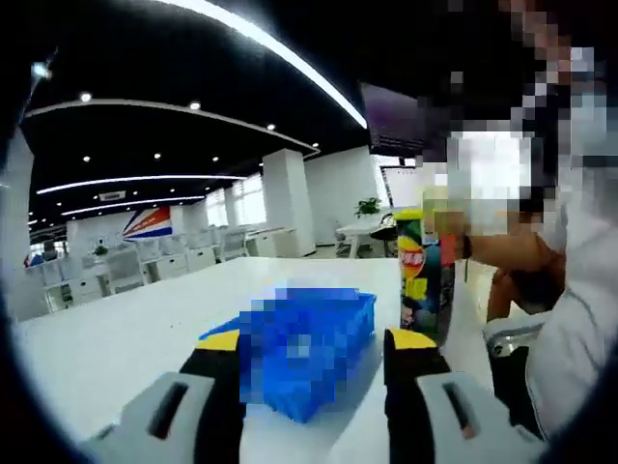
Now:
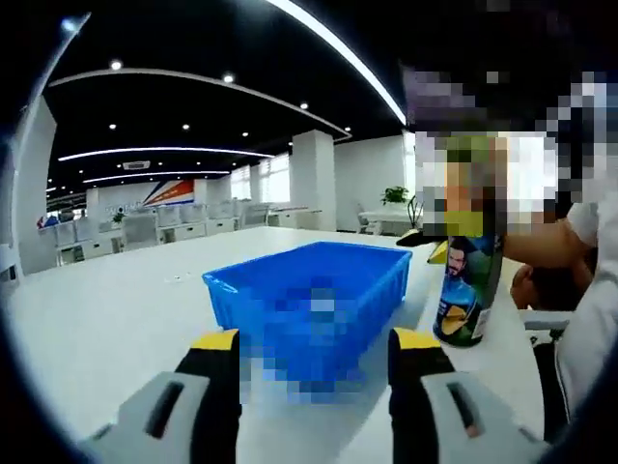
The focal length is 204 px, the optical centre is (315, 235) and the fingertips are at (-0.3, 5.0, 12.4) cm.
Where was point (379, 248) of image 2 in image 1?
[348, 296]
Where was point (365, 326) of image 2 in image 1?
[340, 363]
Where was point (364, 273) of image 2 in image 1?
[337, 314]
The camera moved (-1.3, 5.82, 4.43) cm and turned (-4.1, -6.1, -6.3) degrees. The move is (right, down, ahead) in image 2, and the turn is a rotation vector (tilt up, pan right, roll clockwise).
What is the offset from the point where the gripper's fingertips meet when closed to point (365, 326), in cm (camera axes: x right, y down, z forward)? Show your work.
Same point in image 1: (340, 363)
Lens distortion: too large to triangulate
Estimated depth: about 15.9 cm
Right of the camera: about 4.3 cm
Down from the camera: about 7.8 cm
From the fingertips = (right, down, depth) - fingertips = (4.3, 7.8, 15.9) - (-0.3, 5.0, 12.4) = (4.6, 2.8, 3.5) cm
Between the fingers? no
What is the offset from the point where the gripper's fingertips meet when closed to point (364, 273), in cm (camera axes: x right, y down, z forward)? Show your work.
Same point in image 1: (337, 314)
Lens distortion: too large to triangulate
Estimated depth: about 31.3 cm
Right of the camera: about 7.8 cm
Down from the camera: about 6.0 cm
From the fingertips = (right, down, depth) - fingertips = (7.8, 6.0, 31.3) - (-0.3, 5.0, 12.4) = (8.1, 1.0, 18.9) cm
Between the fingers? no
